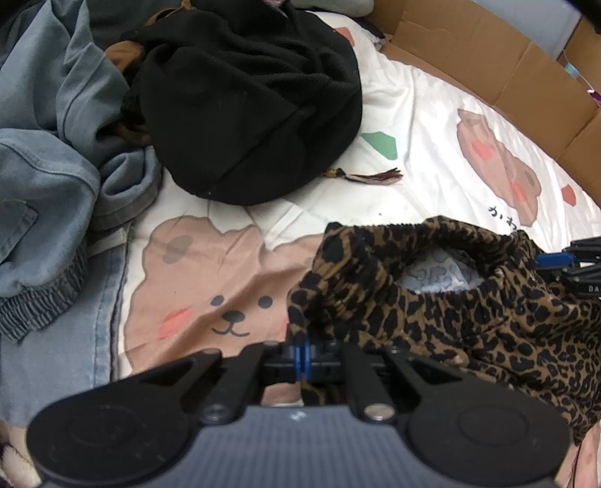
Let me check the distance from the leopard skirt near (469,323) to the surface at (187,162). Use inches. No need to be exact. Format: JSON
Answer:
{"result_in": 10}
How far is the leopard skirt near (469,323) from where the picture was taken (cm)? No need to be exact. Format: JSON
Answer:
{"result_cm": 20}
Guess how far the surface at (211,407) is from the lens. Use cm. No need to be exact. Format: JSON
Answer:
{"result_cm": 6}
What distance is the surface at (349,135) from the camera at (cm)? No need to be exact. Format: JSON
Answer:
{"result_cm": 27}
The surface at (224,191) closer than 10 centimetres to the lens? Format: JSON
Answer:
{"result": false}
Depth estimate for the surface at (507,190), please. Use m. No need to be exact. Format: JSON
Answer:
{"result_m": 0.30}
